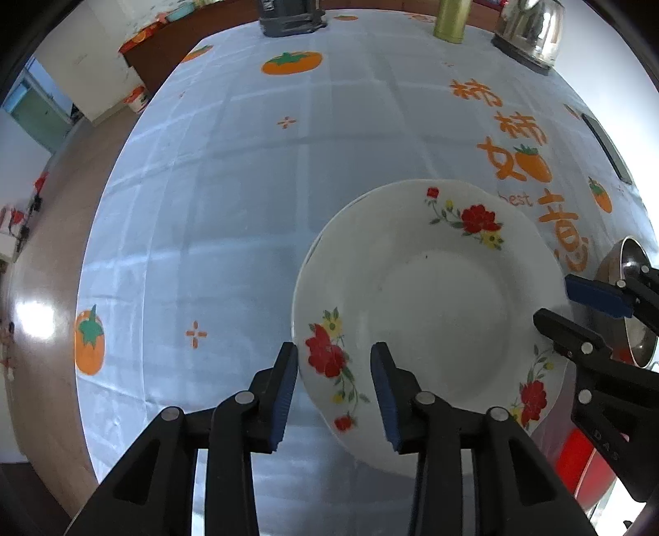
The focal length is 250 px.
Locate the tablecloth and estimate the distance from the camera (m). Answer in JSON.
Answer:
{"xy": [231, 198], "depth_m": 0.201}

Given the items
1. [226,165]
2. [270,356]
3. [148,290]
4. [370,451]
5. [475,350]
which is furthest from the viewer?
[226,165]

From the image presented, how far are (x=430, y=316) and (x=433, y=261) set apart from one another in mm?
32

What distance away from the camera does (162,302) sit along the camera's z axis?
0.183 meters

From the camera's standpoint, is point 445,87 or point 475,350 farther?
point 445,87

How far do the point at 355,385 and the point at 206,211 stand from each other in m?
0.188

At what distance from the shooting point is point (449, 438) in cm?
5.4

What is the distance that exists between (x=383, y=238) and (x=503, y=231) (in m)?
0.083

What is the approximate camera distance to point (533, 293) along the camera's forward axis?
0.125m

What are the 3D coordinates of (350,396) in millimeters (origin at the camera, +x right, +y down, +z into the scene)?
(8, 52, 109)

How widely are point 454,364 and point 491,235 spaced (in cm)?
8.4

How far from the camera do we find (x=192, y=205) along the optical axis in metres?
0.204

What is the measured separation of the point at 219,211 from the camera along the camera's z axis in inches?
7.82

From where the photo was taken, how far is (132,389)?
167 millimetres

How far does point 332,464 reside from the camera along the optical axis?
0.479 feet

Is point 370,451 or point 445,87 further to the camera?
point 445,87

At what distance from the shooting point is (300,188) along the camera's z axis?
0.197 meters

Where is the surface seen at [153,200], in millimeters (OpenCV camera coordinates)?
(-194, -90, 213)

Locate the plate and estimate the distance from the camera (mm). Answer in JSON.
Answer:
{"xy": [433, 305], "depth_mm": 139}
